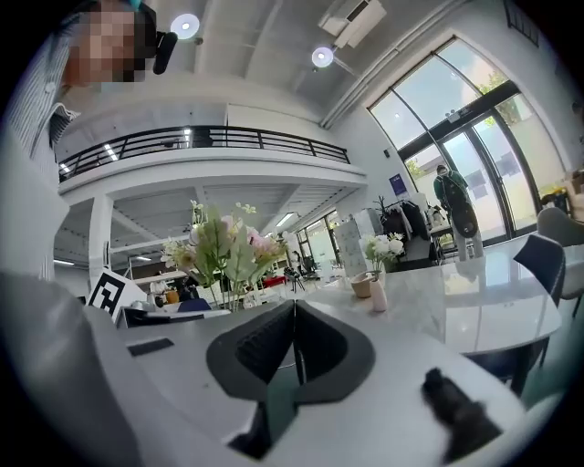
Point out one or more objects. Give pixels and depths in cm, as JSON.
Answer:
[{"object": "vase", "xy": [378, 295], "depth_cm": 45.4}]

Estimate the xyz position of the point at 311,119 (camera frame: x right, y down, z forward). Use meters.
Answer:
(0.570, -3.631, 3.719)

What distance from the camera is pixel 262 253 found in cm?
17.8

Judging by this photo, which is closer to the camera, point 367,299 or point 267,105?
point 367,299

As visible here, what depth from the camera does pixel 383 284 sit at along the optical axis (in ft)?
2.38

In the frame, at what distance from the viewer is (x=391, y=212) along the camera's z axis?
8.650 ft

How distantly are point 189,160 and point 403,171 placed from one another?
4.28m

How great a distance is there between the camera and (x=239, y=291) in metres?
0.17

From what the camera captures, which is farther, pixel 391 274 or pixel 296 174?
pixel 296 174

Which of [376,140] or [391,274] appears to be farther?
[376,140]

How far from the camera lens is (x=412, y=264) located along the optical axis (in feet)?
8.03

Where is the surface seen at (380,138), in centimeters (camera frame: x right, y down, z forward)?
(222.4, -241.5, 278.8)

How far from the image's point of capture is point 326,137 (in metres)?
3.69

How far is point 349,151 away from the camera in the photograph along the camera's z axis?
11.939ft

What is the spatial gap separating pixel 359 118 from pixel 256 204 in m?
3.86

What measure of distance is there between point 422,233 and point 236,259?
340.1cm

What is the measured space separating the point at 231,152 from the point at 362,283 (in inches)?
95.97

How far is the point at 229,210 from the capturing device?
3.34 m
